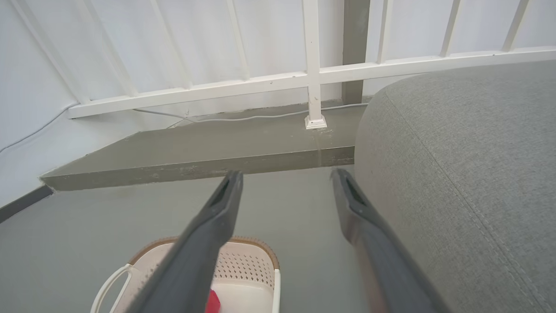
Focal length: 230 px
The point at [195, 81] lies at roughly ninety-four centimetres from the camera.
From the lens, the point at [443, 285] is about twenty centimetres away.
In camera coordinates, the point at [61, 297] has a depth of fifty centimetres.
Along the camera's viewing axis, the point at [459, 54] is sixty-five centimetres out.
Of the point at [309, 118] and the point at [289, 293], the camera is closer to the point at [289, 293].
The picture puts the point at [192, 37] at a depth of eighty-four centimetres.
